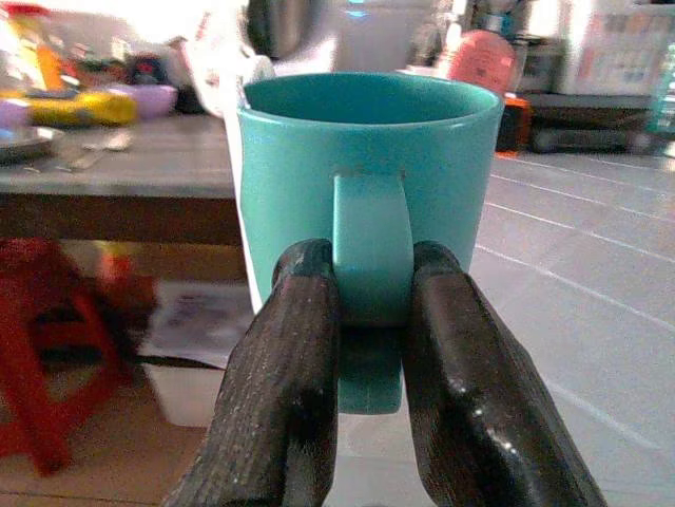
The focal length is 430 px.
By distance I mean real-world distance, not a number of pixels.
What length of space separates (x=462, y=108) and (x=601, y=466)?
149 mm

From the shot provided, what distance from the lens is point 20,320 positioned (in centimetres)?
85.0

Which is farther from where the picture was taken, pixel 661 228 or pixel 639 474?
pixel 661 228

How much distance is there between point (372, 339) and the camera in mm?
85

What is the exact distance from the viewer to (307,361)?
6.0 centimetres

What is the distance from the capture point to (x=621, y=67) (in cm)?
74.2

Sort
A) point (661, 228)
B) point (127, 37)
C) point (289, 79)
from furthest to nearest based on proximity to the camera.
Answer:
point (127, 37)
point (661, 228)
point (289, 79)

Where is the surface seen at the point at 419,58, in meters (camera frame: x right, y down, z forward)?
(0.175, -0.409, 0.926)

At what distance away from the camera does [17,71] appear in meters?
1.071

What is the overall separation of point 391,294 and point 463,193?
0.048 metres

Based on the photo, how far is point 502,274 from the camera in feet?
1.031

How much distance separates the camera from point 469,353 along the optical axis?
0.203ft

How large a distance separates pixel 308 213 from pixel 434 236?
3.5cm

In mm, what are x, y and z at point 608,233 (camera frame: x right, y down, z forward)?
(249, -11, 391)

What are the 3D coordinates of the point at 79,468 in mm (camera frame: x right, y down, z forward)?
(-587, 503, 953)

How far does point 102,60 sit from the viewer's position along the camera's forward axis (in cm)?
100.4

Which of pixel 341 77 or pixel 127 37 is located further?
pixel 127 37

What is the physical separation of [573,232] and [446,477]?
0.384 m

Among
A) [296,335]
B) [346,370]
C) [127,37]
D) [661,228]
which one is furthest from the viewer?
[127,37]

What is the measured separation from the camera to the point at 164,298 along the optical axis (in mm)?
1135

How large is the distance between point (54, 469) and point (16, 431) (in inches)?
5.01

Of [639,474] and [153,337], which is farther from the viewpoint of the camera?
[153,337]

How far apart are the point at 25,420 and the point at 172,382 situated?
293 mm
